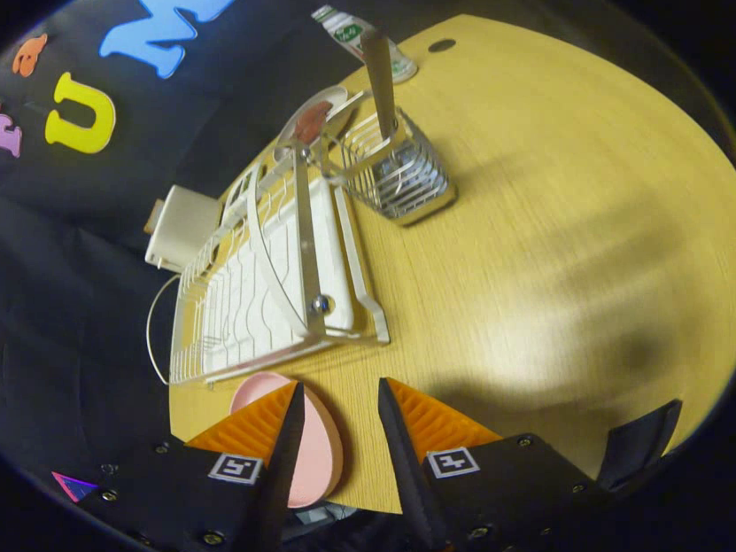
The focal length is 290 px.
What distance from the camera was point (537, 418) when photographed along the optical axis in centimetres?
14.5

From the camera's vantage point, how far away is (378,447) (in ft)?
0.673

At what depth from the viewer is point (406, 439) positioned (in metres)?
0.089

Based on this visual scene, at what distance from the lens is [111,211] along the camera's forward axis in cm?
72.8

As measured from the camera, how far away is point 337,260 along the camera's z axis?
0.282 meters

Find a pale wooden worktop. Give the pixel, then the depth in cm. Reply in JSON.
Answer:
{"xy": [562, 206], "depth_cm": 18.0}

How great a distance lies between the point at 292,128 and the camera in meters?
0.536

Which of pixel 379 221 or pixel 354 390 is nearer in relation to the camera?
pixel 354 390

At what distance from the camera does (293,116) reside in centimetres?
53.7

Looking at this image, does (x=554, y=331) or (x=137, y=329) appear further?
(x=137, y=329)

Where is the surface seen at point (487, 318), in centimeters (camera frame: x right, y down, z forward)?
(8.7, 3.5, 19.6)

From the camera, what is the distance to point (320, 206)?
1.191 ft

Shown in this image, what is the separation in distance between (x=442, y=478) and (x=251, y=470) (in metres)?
0.053

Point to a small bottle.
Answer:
(354,34)

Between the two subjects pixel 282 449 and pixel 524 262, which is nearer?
pixel 282 449

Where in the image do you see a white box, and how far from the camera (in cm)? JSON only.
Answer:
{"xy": [180, 228], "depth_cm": 56.0}

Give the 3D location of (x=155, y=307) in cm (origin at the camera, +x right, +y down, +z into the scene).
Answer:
(-88.4, 16.1, 97.6)

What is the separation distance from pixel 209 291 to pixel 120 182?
616mm

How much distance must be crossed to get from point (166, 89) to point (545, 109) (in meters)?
0.762

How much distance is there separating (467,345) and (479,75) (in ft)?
1.201
